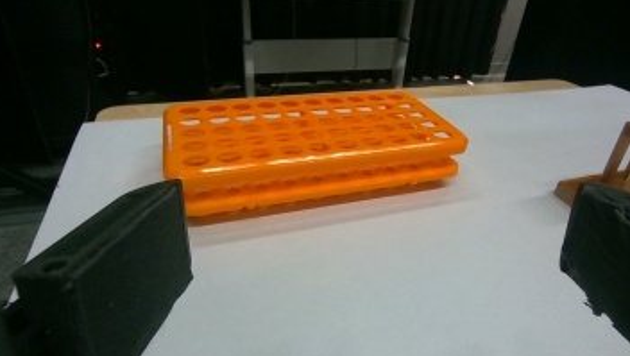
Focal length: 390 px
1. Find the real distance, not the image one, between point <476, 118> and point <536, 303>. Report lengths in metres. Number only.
0.306
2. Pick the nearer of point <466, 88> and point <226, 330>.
point <226, 330>
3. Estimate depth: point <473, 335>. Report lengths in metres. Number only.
0.216
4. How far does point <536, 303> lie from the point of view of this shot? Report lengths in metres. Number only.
0.236
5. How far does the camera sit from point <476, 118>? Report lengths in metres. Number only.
0.490
